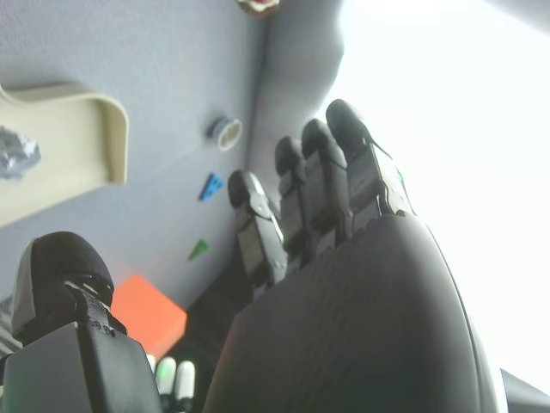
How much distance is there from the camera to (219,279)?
2.914ft

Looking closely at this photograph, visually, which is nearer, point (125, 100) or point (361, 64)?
point (125, 100)

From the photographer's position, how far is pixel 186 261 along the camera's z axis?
0.563 m

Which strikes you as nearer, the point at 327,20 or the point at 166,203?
the point at 327,20

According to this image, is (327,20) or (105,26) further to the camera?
(327,20)

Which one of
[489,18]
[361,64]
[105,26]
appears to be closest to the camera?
[105,26]

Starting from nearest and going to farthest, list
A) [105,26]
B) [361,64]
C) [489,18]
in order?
[105,26] < [489,18] < [361,64]

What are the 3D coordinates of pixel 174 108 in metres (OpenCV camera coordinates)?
(-0.119, -0.110, 0.279)

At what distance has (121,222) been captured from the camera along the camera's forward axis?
0.318 meters

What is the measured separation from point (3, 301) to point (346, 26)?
38.3 cm

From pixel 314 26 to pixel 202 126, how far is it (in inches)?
6.45

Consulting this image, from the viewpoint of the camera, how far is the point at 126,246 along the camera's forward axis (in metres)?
0.353

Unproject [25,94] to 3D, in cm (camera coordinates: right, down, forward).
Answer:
(-15.8, -7.4, 16.1)

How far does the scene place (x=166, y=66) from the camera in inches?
9.47

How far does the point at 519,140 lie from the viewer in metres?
0.300

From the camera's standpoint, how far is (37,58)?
0.519ft

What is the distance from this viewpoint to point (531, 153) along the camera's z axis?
12.00 inches

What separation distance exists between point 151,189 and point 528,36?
398 mm

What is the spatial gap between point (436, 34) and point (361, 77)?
82mm

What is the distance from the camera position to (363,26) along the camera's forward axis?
27.3cm

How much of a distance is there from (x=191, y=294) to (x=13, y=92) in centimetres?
65.5

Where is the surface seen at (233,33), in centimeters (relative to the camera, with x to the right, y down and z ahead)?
(-6.1, -18.5, 28.1)

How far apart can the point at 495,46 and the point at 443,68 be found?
4.4 centimetres
